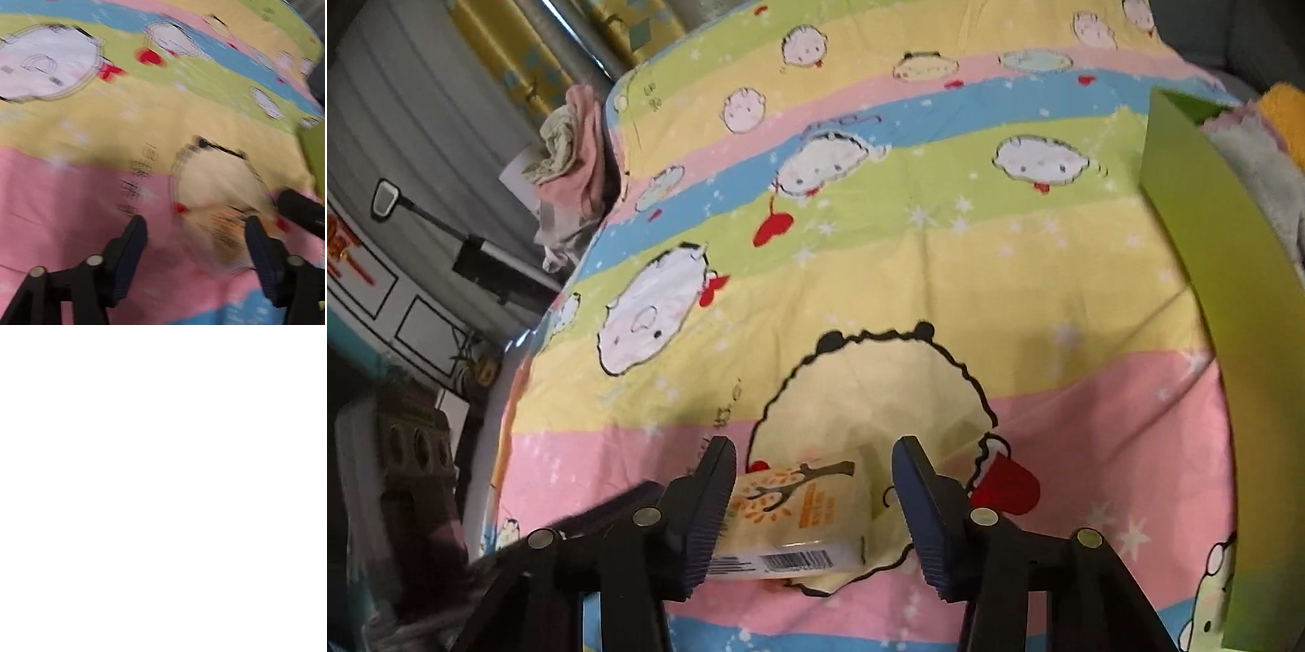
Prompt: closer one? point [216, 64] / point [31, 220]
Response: point [31, 220]

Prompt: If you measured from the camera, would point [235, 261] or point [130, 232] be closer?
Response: point [130, 232]

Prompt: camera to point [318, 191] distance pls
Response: approximately 26.6 cm

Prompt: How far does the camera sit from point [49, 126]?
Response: approximately 16.3 cm

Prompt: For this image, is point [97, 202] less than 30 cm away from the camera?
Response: yep

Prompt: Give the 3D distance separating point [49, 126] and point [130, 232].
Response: approximately 12.4 cm

